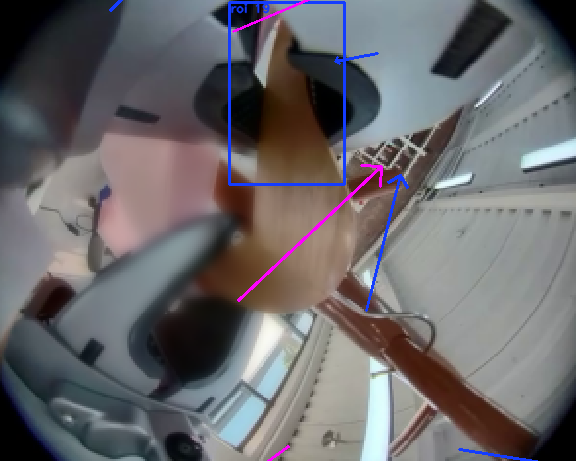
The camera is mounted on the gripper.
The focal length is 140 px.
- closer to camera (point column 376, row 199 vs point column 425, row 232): Point column 425, row 232.
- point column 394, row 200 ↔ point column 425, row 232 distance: 3.9 feet.
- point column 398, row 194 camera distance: 10.2 feet.
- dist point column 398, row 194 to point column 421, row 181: 2.4 feet.
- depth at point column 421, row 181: 9.1 feet.
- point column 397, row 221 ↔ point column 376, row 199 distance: 2.6 feet.
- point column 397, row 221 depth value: 10.5 feet.
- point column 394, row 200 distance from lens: 10.4 feet.
